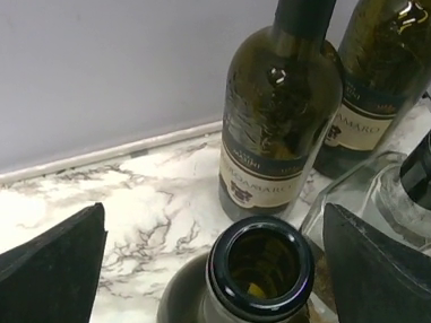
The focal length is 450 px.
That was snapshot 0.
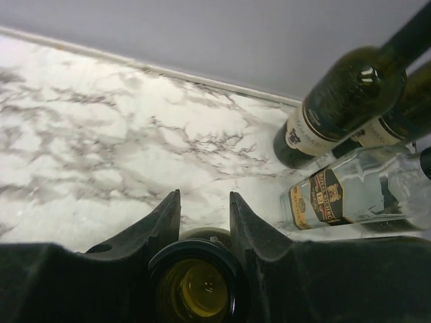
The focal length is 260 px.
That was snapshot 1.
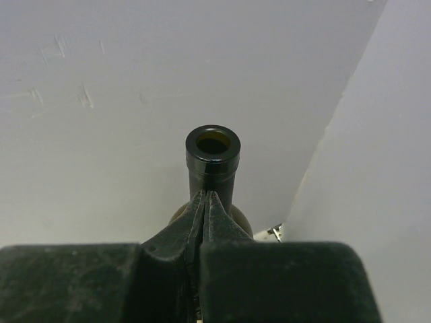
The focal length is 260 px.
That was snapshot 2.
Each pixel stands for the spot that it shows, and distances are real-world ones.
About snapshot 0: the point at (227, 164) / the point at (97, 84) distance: 13.9 cm
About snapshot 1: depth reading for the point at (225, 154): 42.1 cm
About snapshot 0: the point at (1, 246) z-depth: 40.8 cm
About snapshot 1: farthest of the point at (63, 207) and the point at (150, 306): the point at (63, 207)
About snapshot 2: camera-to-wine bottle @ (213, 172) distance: 12.9 cm
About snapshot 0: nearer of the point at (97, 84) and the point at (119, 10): the point at (119, 10)
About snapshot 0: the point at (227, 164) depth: 34.3 cm
